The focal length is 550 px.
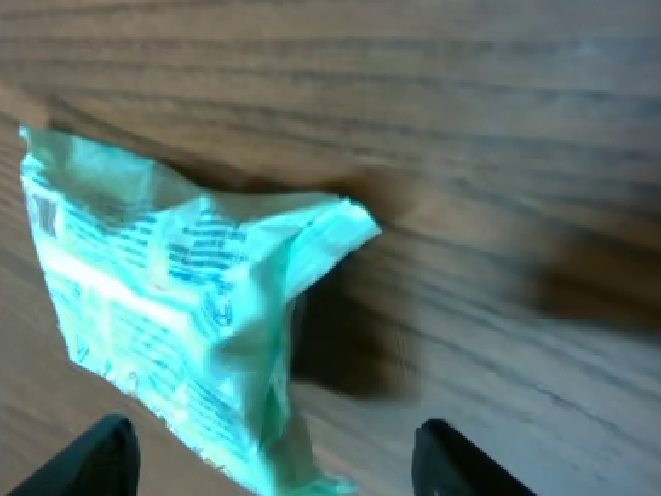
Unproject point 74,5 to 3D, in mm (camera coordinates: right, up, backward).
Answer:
(-71, 67, -145)

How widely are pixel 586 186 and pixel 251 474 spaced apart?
0.090 metres

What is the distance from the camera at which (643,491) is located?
0.112m

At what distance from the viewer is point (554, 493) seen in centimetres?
12.3

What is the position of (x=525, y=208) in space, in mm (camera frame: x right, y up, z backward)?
(35, 7, -104)

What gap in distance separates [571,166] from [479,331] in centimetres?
3.9

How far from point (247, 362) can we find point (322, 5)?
7.4cm

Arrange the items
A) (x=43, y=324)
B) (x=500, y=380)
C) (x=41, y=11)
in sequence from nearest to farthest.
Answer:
(x=500, y=380) → (x=41, y=11) → (x=43, y=324)

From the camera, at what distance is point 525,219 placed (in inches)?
4.12

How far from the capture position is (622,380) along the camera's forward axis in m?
0.107

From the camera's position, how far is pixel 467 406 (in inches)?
4.97

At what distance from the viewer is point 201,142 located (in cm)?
13.9

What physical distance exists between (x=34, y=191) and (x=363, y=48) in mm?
102

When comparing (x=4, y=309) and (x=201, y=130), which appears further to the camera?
(x=4, y=309)

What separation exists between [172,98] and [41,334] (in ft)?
0.472

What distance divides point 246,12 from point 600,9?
0.069 metres

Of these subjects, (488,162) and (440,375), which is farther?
(440,375)

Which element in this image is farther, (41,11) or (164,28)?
(41,11)

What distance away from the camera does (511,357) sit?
11.6 centimetres

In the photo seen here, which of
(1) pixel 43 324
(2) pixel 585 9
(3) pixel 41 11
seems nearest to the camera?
(2) pixel 585 9

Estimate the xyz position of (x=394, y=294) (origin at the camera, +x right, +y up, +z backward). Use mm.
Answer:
(14, -10, -126)

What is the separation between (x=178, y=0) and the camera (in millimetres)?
127

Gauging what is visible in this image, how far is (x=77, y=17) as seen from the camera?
0.146m
